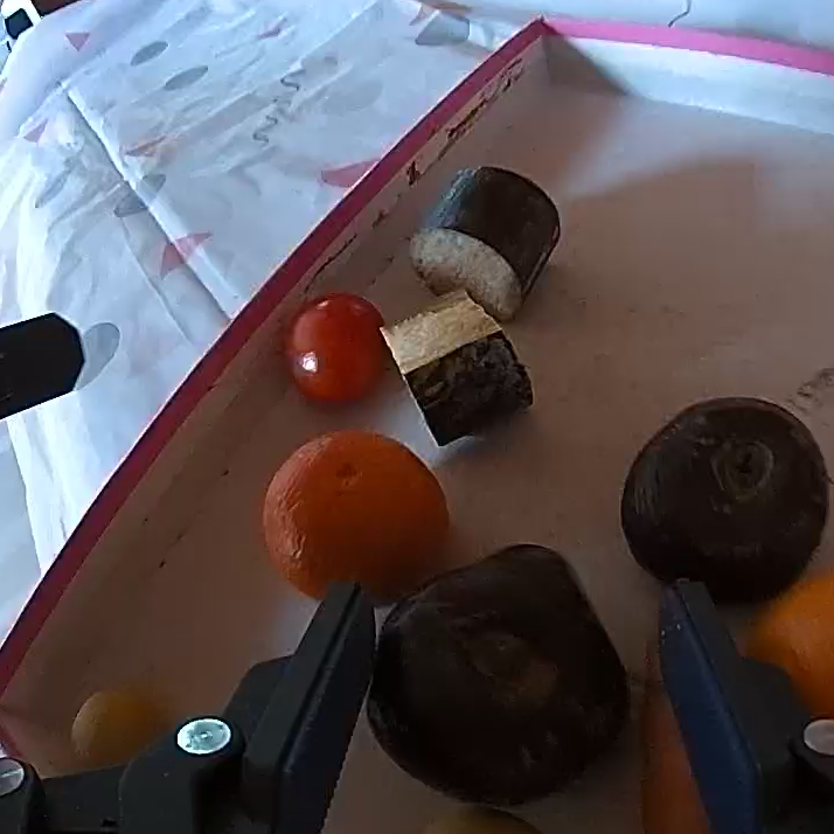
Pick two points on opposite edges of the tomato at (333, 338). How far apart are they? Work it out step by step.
True size ≈ 3.0 cm
Endpoints: (325, 294), (347, 404)
Size in the image = √((347 - 325)² + (404 - 294)²) = 112 px
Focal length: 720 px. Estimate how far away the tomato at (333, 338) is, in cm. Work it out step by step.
Depth = focal length · true size / size in the image = 720 · 3.0 / 112 = 19.3 cm
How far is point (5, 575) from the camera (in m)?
0.852
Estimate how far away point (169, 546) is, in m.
0.177
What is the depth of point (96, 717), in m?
0.130
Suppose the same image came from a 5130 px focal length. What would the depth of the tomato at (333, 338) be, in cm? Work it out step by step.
Depth = focal length · true size / size in the image = 5130 · 3.0 / 112 = 137.4 cm
